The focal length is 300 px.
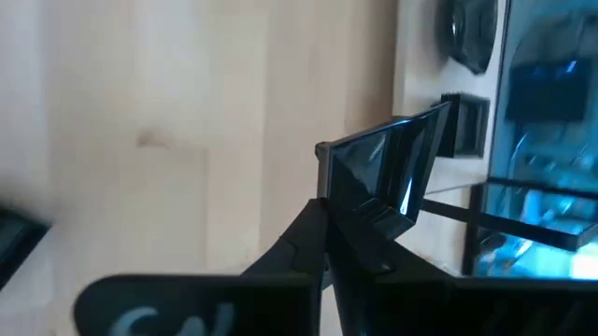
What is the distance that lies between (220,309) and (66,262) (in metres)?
0.23

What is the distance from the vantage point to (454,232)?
1.575 feet

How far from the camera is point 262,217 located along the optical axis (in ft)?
0.93

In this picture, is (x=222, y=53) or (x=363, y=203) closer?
(x=363, y=203)

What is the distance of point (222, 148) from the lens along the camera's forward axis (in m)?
0.25

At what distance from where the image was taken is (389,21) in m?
0.34

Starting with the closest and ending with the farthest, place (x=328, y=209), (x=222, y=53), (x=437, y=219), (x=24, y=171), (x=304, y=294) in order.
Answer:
(x=304, y=294)
(x=328, y=209)
(x=24, y=171)
(x=222, y=53)
(x=437, y=219)

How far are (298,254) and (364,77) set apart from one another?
0.30 meters

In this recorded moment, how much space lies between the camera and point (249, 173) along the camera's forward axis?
270mm

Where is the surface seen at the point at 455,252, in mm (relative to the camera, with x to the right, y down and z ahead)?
(257, 140, 488)

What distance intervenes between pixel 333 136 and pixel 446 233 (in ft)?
0.92

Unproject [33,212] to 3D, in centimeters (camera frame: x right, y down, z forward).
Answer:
(-16.7, 2.9, 18.9)

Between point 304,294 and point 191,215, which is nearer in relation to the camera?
point 304,294

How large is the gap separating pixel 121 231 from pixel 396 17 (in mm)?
348

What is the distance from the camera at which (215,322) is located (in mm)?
35

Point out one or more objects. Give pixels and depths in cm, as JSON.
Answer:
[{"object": "square plate", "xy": [388, 177], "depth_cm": 15.0}]

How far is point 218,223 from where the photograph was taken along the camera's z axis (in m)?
0.26

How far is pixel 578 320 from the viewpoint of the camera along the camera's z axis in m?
0.03
